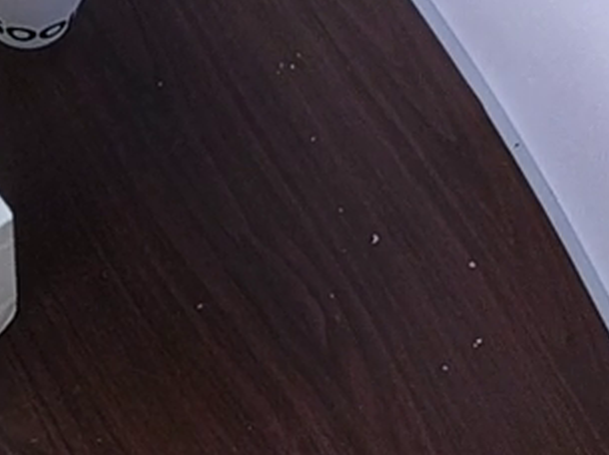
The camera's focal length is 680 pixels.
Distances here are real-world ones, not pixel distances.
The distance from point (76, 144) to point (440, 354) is 11.3in.
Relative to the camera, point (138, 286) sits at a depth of 15.7in.
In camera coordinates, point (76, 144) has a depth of 15.8in.
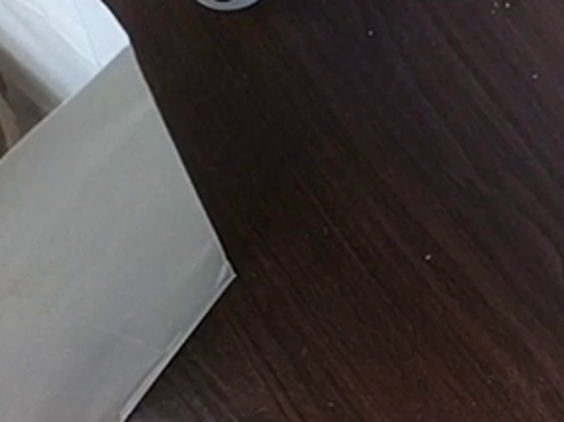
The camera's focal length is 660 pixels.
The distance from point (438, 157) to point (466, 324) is 4.0in.
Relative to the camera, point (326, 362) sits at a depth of 14.3in.
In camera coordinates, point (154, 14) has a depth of 16.3in.
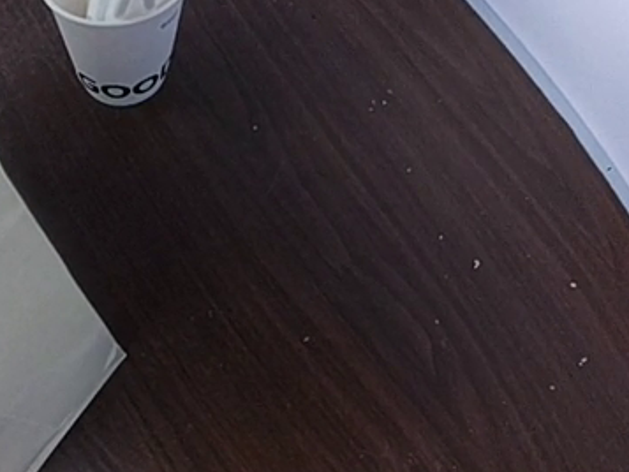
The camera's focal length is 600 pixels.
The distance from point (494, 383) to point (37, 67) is 15.4in.
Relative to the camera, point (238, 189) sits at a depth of 15.4in.
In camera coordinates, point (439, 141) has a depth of 17.4in.
